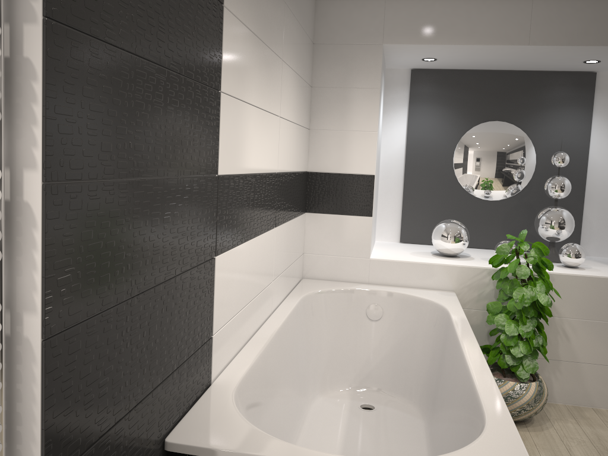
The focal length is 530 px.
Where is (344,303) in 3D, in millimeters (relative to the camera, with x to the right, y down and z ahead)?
(260, 591, 3369)

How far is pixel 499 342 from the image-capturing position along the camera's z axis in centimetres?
315

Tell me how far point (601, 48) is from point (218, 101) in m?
2.66

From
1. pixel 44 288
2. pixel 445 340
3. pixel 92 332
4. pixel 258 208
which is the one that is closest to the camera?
pixel 44 288

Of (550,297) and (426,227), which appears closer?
(550,297)

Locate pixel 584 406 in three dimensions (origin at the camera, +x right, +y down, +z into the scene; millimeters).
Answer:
(1788, 1247, 3354)

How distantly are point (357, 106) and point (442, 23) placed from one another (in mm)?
735

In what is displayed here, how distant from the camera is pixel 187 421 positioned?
61.9 inches

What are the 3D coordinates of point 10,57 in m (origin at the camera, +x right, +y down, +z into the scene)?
(-0.50, -0.26, 0.90)

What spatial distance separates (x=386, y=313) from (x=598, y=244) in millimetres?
1912

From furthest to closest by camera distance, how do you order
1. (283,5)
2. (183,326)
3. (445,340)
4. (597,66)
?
(597,66) → (445,340) → (283,5) → (183,326)

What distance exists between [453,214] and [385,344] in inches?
53.5

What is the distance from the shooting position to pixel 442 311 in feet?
10.00

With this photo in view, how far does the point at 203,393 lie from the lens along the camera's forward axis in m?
1.78

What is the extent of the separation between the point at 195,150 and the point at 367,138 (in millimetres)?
2043

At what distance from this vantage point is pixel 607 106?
13.0ft

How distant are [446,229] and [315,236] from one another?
0.91 m

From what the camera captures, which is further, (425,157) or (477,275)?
(425,157)

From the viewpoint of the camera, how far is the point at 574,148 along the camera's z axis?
400 centimetres

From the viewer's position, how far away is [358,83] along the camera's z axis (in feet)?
11.3

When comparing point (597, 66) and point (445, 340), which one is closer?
point (445, 340)

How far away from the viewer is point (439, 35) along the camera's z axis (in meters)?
3.32

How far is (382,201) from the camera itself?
14.1 ft
